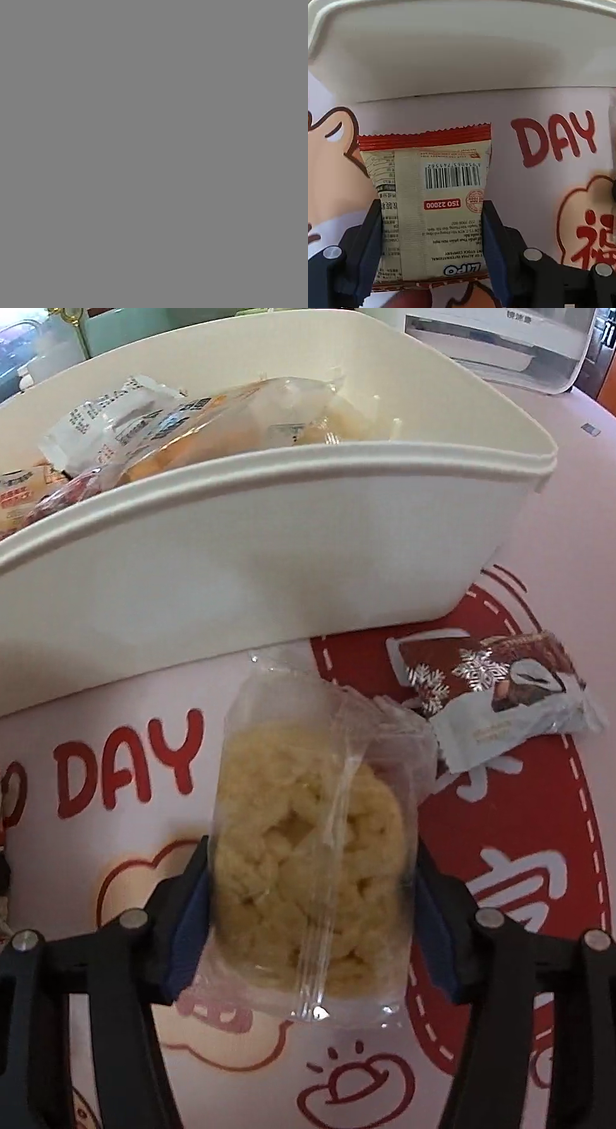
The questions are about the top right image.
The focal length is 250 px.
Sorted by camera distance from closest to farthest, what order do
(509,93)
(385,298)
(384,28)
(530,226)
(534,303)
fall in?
1. (534,303)
2. (384,28)
3. (385,298)
4. (530,226)
5. (509,93)

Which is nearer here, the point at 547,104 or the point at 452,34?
the point at 452,34

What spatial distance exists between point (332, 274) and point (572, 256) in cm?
13.5

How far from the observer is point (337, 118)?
138 millimetres

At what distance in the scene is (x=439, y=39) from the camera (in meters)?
0.096

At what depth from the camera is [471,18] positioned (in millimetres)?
86

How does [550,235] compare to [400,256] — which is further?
[550,235]

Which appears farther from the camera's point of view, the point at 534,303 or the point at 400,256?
the point at 400,256

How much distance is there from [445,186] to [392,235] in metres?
0.033

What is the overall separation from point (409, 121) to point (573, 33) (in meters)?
0.105

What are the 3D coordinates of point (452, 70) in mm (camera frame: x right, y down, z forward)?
(-4, -43, 124)

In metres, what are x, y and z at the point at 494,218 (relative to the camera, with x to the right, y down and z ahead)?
(0.015, 0.027, 0.103)

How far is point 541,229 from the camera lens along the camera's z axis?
138 mm

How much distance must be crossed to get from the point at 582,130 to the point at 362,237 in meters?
0.155

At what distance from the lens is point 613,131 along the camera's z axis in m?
0.169

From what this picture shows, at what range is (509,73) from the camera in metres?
0.137

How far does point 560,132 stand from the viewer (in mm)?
159

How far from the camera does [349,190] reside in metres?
0.127

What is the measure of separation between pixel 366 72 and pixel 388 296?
0.118 metres

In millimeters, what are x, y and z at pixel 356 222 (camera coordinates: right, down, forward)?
(-56, 38, 122)

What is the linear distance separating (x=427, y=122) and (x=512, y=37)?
71mm

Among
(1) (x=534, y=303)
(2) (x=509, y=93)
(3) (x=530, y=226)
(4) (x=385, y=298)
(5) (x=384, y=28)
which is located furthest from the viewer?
(2) (x=509, y=93)

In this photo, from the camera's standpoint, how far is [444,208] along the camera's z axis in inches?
4.30
